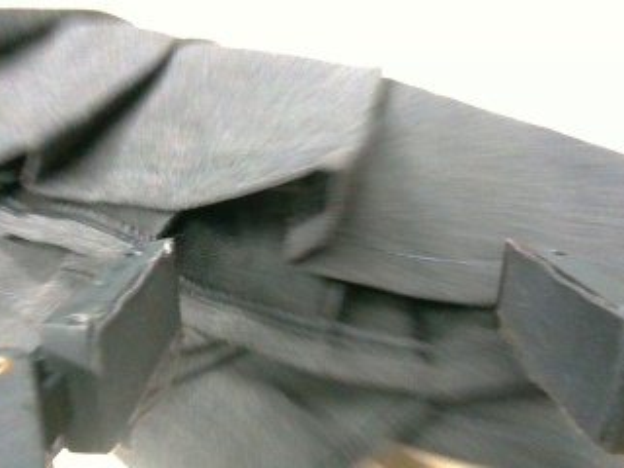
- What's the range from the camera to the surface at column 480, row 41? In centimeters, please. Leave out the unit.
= 21.6
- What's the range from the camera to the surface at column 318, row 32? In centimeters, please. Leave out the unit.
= 24.0
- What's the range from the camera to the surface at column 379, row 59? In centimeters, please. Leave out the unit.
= 22.0
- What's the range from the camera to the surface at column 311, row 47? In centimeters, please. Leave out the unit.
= 23.4
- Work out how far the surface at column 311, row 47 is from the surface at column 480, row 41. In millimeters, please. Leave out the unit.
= 88
